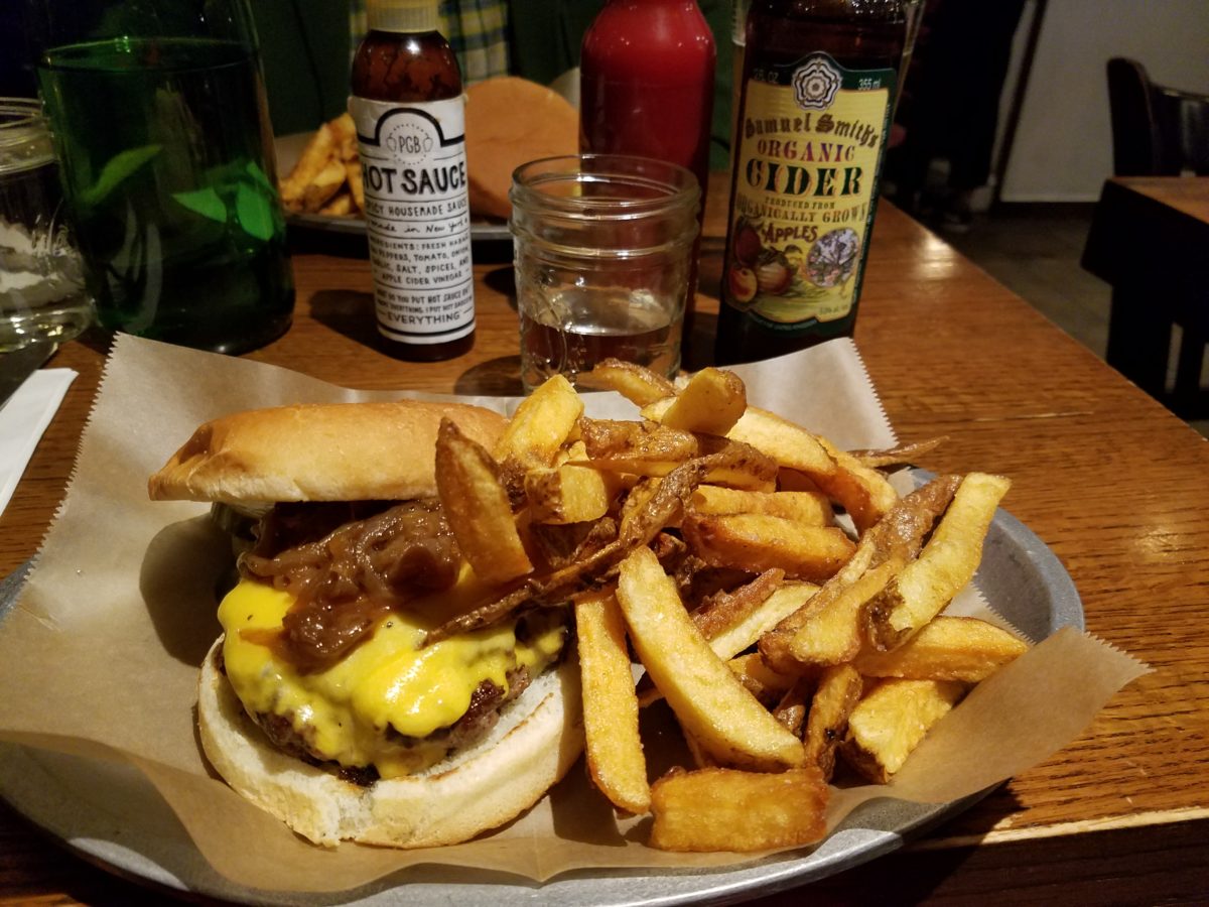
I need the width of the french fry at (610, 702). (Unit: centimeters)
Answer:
1.4 centimeters.
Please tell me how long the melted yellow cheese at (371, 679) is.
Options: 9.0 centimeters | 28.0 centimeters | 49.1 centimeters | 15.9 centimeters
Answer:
9.0 centimeters
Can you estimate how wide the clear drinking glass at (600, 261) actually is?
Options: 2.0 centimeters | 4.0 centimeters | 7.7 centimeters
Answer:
7.7 centimeters
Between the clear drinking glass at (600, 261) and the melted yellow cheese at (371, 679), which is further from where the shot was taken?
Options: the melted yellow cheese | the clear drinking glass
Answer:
the clear drinking glass
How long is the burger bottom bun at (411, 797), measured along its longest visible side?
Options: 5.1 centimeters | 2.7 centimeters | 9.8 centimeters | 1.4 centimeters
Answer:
9.8 centimeters
